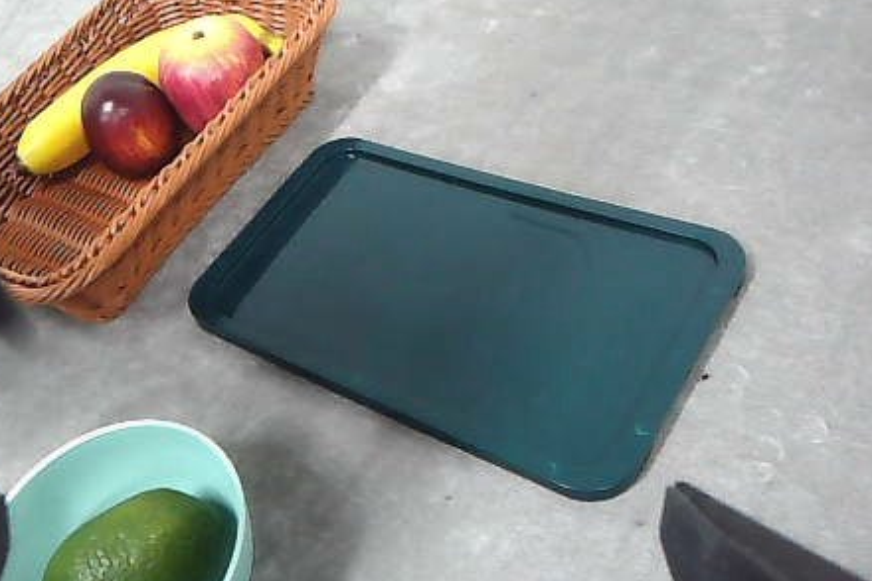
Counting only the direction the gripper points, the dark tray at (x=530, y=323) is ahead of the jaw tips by 12.0in.
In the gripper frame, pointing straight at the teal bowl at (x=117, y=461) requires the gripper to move down.
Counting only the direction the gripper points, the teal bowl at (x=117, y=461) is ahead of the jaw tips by 9.7in.
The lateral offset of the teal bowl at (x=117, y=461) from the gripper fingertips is 3.9in left.
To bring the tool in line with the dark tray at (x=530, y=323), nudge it right.
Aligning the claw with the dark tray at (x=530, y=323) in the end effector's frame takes 3.8in right and 3.9in down.
